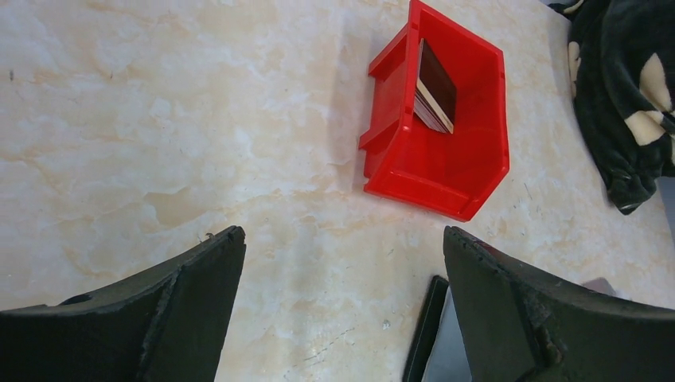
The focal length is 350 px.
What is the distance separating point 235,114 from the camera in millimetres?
292

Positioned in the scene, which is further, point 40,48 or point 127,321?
point 40,48

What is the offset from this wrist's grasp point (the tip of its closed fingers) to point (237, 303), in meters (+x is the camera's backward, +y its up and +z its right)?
(-0.106, -0.064, -0.079)

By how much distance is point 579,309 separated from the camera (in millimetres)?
66

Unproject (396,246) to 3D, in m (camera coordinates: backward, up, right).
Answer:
(-0.331, -0.053, 0.051)

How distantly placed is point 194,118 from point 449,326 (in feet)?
0.94

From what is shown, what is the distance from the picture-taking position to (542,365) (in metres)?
0.07

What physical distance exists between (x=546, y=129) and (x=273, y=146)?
1.363 feet

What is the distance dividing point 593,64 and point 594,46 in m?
0.03

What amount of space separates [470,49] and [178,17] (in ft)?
0.92

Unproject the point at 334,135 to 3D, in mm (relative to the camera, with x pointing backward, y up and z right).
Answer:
(-332, 53, -8)

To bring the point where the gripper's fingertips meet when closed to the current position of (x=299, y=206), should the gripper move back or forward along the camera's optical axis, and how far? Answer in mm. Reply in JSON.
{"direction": "forward", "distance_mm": 147}

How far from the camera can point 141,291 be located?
80mm

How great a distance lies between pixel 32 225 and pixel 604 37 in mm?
712

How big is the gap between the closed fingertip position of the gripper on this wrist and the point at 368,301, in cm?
17.3

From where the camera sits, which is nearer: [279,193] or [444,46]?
[279,193]

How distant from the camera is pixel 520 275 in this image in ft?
0.31

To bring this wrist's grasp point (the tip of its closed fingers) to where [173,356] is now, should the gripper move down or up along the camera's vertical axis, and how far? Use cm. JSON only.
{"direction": "down", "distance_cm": 2.4}

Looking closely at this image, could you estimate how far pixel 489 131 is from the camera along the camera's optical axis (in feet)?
1.11

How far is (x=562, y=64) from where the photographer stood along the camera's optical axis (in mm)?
577

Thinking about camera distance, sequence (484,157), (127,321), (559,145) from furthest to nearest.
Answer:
(559,145), (484,157), (127,321)

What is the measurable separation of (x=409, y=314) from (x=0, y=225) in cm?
30.6

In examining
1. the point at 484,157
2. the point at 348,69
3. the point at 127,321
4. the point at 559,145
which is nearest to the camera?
the point at 127,321

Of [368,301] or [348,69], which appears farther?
[348,69]

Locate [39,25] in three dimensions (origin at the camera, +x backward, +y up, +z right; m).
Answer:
(-0.244, 0.118, -0.217)

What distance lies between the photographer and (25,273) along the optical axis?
206 mm

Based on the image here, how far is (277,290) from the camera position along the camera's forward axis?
0.886 feet
